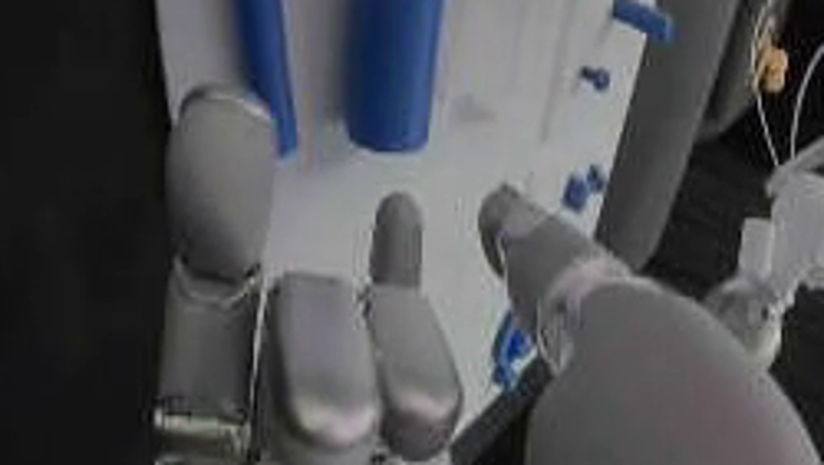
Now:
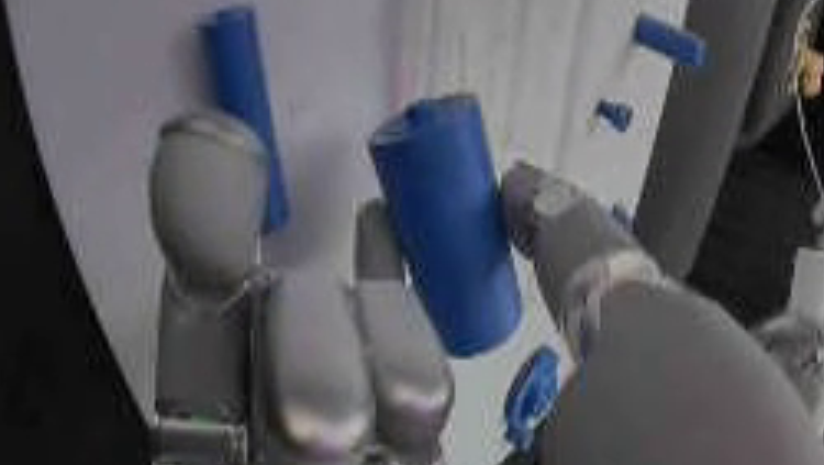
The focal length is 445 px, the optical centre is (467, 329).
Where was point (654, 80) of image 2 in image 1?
[629, 51]
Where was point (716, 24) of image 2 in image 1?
[684, 7]
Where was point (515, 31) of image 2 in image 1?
out of view
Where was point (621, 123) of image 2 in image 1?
[600, 86]
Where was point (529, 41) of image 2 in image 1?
[526, 9]
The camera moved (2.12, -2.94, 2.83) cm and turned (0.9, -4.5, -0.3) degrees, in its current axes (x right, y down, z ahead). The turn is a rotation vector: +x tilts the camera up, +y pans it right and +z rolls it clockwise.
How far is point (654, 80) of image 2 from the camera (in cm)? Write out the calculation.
In image 1: (629, 51)
Lens distortion: too large to triangulate
Depth ≈ 30.0 cm
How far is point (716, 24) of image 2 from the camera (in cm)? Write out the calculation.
In image 1: (684, 7)
Lens distortion: too large to triangulate
Depth ≈ 36.6 cm
